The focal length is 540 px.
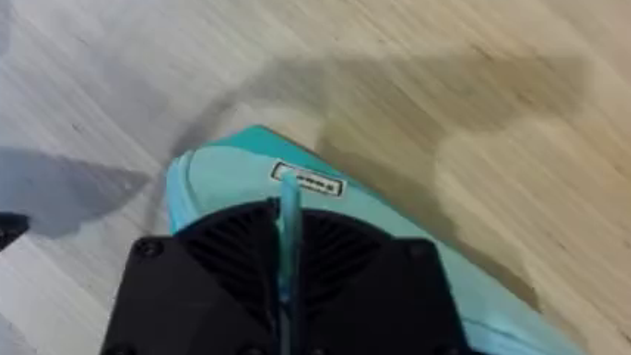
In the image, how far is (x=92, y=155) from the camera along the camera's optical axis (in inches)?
11.17

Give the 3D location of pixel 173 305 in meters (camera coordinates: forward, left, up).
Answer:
(0.143, 0.038, -0.034)

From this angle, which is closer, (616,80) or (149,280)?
(149,280)

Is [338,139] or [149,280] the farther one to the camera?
[338,139]

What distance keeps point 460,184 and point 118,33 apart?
19.4 cm

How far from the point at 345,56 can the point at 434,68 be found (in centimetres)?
4.5

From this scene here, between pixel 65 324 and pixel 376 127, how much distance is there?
0.203 metres

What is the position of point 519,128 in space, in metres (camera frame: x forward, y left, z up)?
(0.277, -0.102, 0.024)

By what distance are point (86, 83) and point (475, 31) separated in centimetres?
20.2

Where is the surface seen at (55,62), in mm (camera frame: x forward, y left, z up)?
(278, 139, 61)

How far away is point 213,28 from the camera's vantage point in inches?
10.81

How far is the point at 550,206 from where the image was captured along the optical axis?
281mm

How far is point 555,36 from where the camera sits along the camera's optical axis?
27.2 cm

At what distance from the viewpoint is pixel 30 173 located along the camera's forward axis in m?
0.286

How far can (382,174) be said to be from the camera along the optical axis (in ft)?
0.922

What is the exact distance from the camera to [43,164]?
0.935ft

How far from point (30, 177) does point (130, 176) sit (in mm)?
57

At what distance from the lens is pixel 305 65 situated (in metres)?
0.276

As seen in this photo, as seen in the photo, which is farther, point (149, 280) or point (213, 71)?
point (213, 71)

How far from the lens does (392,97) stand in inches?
10.89

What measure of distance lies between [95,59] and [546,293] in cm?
26.5
